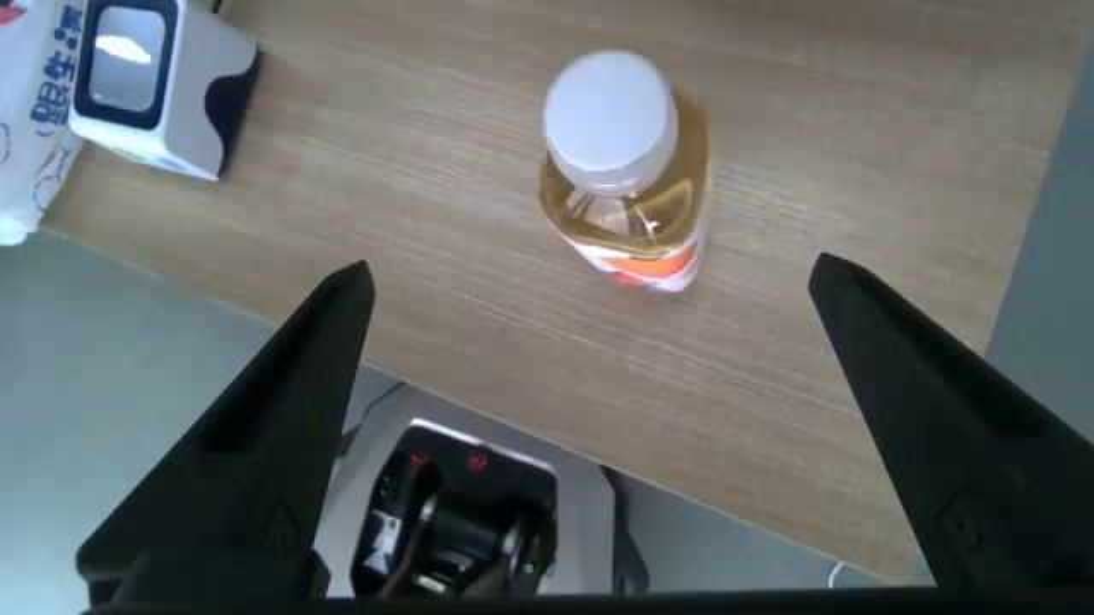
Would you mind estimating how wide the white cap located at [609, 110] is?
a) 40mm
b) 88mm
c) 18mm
a
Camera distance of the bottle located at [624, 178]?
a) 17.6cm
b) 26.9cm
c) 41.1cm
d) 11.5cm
a
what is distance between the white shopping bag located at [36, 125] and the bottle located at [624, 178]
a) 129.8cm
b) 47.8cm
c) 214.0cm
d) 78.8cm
b
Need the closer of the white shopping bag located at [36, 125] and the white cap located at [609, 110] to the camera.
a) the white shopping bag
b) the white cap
b
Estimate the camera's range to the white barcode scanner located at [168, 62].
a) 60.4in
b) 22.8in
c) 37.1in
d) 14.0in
d
